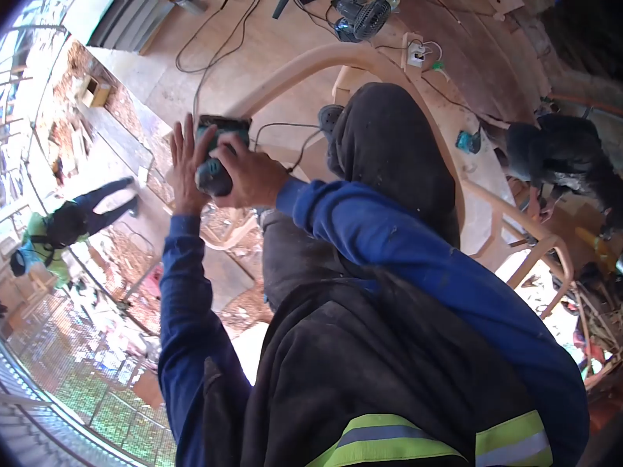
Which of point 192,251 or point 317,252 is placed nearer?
point 192,251

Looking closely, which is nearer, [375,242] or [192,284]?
[375,242]

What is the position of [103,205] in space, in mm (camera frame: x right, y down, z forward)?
(-2328, -325, 1916)

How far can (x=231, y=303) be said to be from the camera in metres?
2.499

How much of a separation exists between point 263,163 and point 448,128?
1.074 m

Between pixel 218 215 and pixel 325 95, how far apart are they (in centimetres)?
147.9

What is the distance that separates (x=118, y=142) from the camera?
1644 millimetres

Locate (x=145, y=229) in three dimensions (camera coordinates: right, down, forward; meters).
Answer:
(-1.667, -0.044, 1.990)

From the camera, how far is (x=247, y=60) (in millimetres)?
847

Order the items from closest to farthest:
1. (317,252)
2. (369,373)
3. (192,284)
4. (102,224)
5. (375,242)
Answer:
(369,373) → (375,242) → (192,284) → (317,252) → (102,224)

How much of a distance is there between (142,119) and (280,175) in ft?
6.974

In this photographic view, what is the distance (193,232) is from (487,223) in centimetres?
154.4

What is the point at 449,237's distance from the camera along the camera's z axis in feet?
1.031

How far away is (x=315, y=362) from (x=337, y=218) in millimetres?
182

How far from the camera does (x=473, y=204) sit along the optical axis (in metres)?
1.225

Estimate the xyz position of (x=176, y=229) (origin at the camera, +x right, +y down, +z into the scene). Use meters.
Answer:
(-0.231, -0.008, 0.363)

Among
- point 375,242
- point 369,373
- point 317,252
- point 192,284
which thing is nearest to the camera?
point 369,373

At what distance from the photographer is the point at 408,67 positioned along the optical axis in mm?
802

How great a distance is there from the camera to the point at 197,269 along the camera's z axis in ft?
1.191

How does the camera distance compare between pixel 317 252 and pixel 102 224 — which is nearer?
pixel 317 252

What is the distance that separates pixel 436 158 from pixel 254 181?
264 mm

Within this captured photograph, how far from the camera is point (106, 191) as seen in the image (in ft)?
5.620

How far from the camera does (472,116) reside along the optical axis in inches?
37.18
